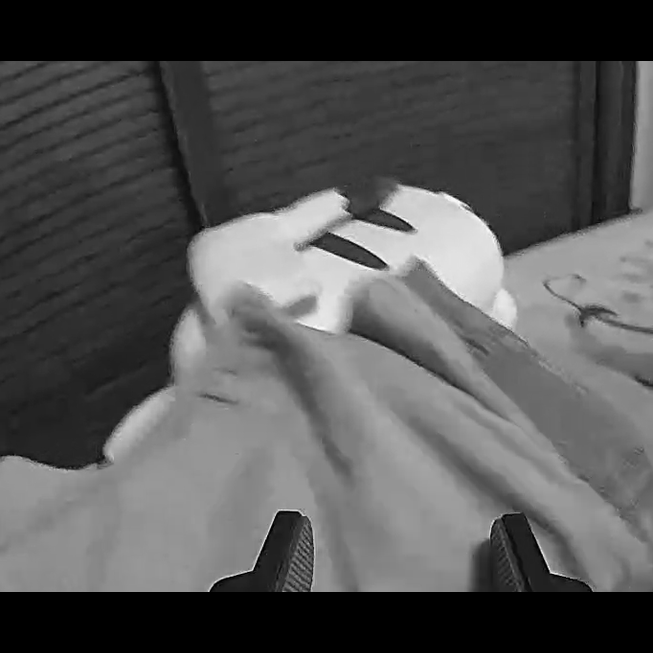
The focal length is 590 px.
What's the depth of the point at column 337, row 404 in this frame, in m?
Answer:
0.167 m.
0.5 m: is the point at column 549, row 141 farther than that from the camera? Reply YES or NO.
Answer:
YES.
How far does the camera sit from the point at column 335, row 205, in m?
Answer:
0.681 m.
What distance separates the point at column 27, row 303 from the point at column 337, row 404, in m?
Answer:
0.644 m.
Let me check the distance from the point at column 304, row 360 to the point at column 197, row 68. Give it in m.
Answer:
0.592 m.
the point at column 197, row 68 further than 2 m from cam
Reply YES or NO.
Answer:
NO.
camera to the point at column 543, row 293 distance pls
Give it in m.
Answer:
0.758 m.
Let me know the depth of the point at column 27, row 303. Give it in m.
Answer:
0.686 m.
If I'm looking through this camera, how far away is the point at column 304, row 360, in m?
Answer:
0.180 m.
